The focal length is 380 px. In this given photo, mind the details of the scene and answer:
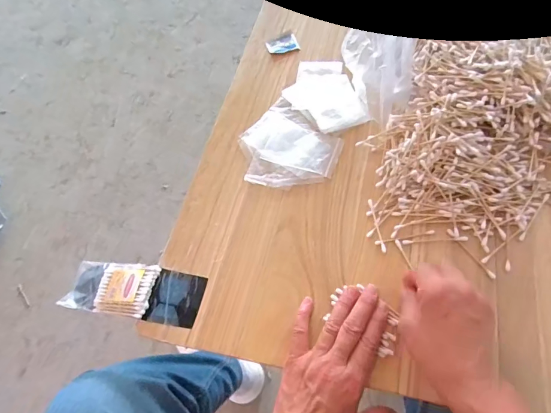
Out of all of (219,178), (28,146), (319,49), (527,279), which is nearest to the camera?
(527,279)

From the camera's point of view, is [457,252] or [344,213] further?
[344,213]

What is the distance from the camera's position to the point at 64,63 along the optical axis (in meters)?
1.48

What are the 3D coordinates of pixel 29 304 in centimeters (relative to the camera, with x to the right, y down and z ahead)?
(-64.6, 26.0, 104.0)

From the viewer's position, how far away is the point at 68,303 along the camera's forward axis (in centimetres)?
47.6

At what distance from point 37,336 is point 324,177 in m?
0.89

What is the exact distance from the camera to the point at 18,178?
4.094 feet

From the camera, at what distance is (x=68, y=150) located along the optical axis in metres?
1.28

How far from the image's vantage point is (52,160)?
1.26 m

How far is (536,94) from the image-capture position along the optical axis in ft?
1.40

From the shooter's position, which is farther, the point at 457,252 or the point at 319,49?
the point at 319,49

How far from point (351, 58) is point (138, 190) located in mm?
897

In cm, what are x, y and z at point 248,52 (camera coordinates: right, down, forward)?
(-4.4, -25.7, 63.7)

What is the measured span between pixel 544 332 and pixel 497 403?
0.501 ft

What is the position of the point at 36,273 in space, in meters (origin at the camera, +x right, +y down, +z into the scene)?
(-0.654, 0.184, 1.082)

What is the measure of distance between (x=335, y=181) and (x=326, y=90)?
157 millimetres

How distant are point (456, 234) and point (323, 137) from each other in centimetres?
21.6

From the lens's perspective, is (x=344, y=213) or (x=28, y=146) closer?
(x=344, y=213)

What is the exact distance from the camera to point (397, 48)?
465mm

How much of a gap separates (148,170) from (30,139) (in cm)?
43.9

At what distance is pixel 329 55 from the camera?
609 mm

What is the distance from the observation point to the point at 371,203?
0.46 metres

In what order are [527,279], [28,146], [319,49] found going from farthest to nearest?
[28,146]
[319,49]
[527,279]
